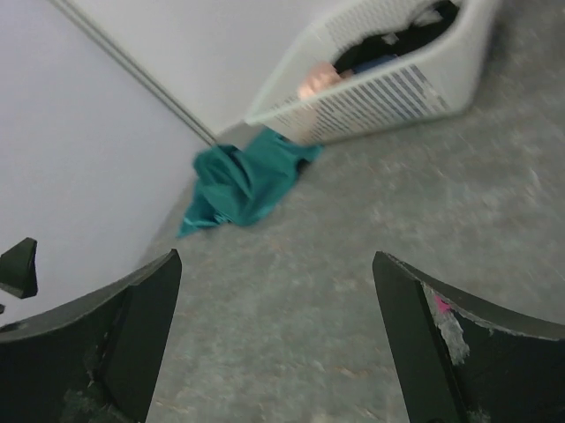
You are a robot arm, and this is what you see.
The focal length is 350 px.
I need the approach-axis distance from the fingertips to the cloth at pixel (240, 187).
Approximately 33.0 cm
